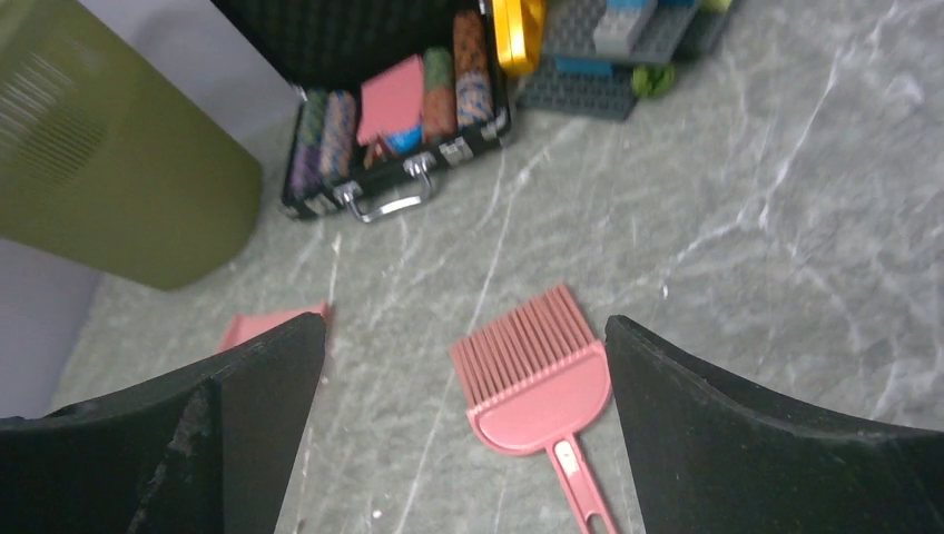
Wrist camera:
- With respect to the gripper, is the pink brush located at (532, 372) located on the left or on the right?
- Right.
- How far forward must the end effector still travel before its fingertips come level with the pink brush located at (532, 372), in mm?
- 101 mm.
